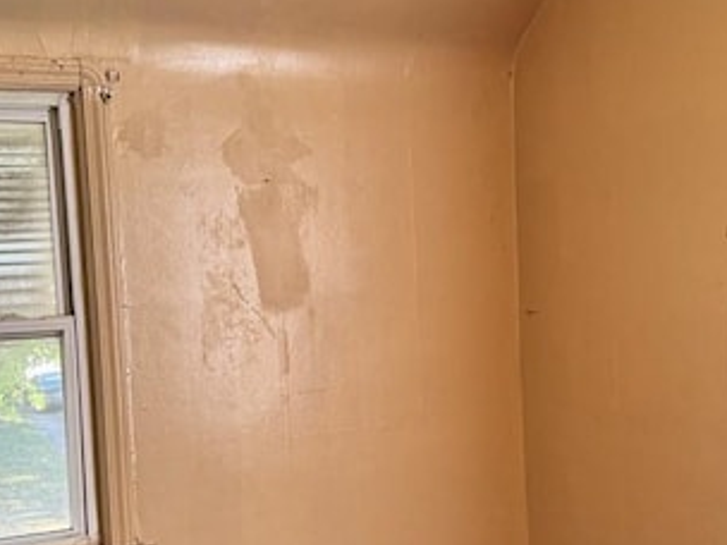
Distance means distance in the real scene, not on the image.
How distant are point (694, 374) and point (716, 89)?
705mm

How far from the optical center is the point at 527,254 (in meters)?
3.15

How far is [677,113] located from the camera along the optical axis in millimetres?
2587

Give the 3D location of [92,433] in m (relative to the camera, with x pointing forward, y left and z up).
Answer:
(2.67, 0.73, -0.43)

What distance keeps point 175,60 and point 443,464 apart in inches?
56.4

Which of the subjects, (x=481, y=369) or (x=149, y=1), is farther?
(x=481, y=369)

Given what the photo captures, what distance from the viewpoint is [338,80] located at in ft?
9.72

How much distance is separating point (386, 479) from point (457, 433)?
0.28 m

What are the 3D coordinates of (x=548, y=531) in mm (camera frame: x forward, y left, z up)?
(3120, -582, -817)

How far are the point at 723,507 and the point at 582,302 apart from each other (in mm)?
717

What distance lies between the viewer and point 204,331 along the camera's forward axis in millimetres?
2768

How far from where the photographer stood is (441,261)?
3.10 m

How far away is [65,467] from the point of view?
105 inches

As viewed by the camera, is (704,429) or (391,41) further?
(391,41)

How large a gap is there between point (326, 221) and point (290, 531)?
0.91 meters

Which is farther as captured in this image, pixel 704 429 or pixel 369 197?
pixel 369 197

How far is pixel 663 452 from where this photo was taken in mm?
2661

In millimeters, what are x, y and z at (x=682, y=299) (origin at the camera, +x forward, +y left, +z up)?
(2581, -816, -73)

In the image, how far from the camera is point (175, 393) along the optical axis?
273 centimetres

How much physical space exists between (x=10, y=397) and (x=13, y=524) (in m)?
0.33

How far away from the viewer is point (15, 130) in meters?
2.64
